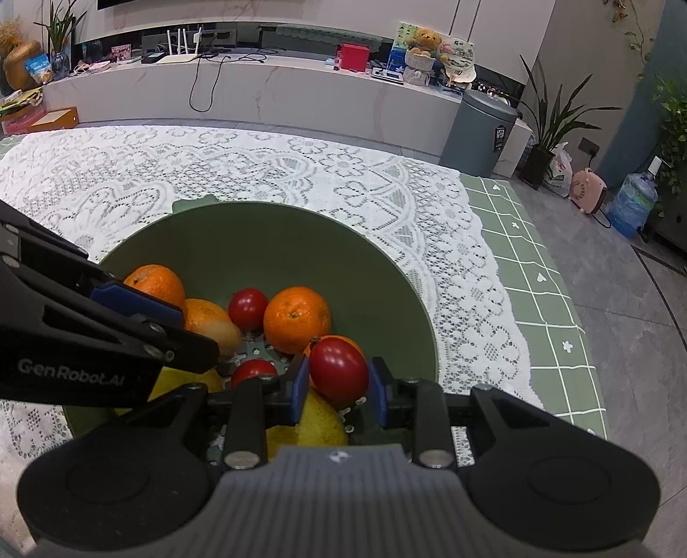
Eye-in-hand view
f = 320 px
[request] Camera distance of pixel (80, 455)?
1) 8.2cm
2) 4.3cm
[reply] 2)
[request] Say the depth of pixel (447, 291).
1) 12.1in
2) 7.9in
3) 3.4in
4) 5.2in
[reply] 1)
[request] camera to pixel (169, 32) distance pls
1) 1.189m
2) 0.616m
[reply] 1)
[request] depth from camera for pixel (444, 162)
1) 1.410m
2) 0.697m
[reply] 1)
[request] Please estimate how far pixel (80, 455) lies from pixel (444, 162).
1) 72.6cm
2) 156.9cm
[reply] 2)
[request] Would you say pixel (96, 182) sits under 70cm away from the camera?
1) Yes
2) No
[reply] 1)
